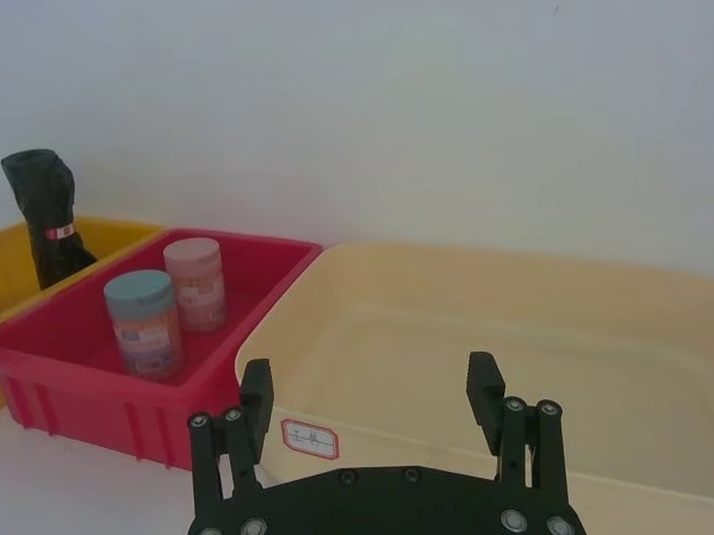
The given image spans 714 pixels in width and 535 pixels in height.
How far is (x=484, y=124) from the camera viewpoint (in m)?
0.385

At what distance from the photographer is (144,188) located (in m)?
0.521

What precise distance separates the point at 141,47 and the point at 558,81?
0.383 metres

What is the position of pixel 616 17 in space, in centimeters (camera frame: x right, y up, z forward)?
(17.9, 17.3, 32.2)

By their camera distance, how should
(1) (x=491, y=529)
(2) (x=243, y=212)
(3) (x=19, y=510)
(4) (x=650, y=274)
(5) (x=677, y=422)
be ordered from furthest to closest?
(2) (x=243, y=212), (4) (x=650, y=274), (5) (x=677, y=422), (3) (x=19, y=510), (1) (x=491, y=529)

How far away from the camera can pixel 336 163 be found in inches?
17.49

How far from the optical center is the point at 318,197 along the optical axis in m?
0.465

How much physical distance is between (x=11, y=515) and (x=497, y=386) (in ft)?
0.997

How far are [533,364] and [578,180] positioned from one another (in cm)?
15.7

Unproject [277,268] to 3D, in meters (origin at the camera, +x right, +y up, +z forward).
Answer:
(-0.083, -0.001, 0.488)

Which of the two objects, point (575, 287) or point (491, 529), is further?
point (575, 287)

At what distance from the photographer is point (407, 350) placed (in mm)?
423

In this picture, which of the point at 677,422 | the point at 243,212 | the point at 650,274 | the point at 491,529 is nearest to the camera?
the point at 491,529

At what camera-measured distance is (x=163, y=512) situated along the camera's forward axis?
278 millimetres

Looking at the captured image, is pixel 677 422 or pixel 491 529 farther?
pixel 677 422

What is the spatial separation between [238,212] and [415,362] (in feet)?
0.802

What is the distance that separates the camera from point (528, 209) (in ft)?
1.326

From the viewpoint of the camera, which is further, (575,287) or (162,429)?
(575,287)

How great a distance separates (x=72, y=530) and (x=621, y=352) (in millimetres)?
424

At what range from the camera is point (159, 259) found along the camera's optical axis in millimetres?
477

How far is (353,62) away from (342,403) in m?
0.282

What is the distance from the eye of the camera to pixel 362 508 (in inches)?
4.16

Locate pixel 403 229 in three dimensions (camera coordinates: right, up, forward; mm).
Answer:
(45, 37, 453)
